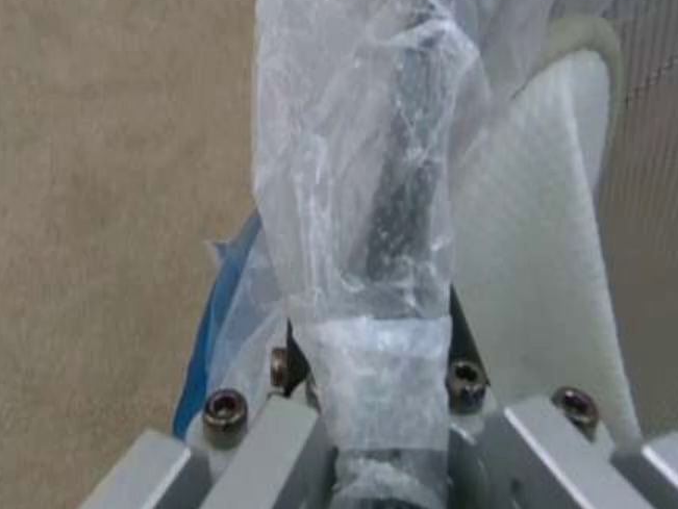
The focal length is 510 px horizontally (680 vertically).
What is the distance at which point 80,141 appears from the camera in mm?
509

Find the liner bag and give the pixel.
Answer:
(358, 166)

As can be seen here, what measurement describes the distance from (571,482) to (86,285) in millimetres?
458

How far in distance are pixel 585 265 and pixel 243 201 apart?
15.80 inches

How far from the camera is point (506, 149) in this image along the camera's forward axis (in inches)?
5.95

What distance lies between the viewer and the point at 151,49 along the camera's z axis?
22.60 inches

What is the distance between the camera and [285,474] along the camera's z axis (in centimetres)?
7.4

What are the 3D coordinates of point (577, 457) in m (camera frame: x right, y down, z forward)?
(0.035, 0.023, 0.076)

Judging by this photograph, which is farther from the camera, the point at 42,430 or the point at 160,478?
the point at 42,430

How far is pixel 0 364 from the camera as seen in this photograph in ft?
1.341

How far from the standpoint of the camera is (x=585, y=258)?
0.501ft

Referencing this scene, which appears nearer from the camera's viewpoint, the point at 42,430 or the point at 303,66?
the point at 303,66

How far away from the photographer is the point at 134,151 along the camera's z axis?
20.31 inches

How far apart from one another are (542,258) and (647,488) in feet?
0.278

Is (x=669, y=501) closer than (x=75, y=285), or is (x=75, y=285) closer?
(x=669, y=501)

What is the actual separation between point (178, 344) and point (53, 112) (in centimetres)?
24.2

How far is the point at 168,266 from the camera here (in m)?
0.471

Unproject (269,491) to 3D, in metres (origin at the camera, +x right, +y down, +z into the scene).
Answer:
(-0.010, 0.025, 0.072)
